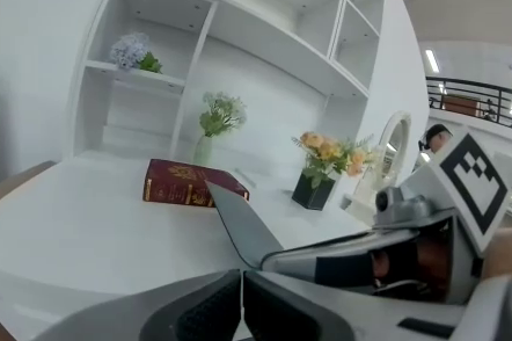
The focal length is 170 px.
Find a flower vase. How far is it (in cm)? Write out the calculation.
Position in the image: (309, 197)
Edge pixels: (298, 184), (328, 197)
Apparent size = √((328 - 298)² + (197 - 184)²) = 33 px
Actual size ≈ 11.3 cm
Distance from the camera = focal length × actual size / apparent size = 170 × 11.3 / 33 = 58.2 cm
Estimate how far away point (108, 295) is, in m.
0.128
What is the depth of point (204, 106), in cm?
64.8
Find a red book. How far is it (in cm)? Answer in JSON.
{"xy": [176, 183], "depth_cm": 32.2}
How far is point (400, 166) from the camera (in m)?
1.369
